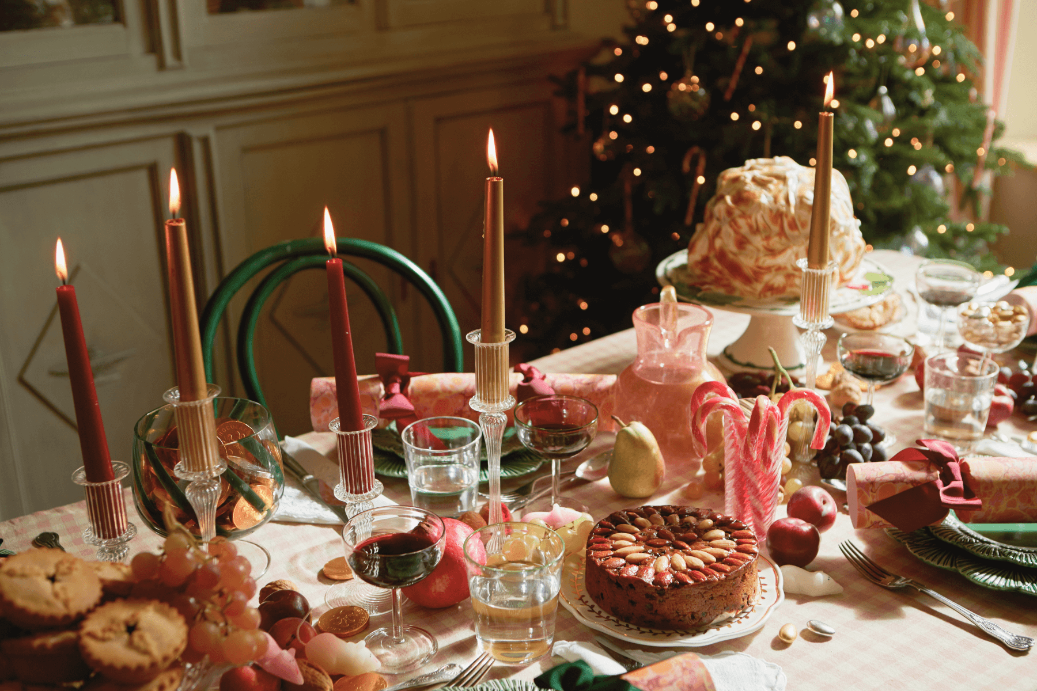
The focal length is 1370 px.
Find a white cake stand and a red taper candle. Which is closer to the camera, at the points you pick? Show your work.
White cake stand: pixel (765, 314), depth ≈ 177.4 cm
Red taper candle: pixel (81, 379), depth ≈ 117.5 cm
Depths: 117.5 < 177.4
Closer: red taper candle
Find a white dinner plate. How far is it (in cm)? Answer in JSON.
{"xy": [671, 635], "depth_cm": 126.1}
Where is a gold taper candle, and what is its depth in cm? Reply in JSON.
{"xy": [492, 252], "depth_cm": 122.3}
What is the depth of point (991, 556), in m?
1.347
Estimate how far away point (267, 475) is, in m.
1.310
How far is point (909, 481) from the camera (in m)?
1.398
